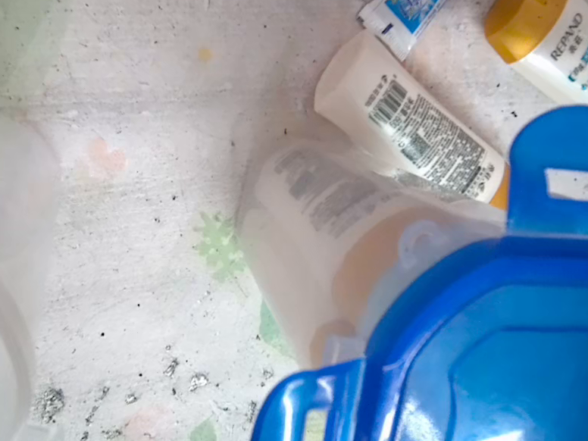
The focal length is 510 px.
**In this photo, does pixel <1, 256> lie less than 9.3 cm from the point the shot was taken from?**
no

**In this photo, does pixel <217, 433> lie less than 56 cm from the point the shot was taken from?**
yes

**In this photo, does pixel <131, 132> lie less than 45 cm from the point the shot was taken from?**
yes

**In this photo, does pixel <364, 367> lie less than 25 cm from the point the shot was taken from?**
yes

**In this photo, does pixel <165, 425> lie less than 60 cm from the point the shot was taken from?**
yes

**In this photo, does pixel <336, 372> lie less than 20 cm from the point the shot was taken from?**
yes

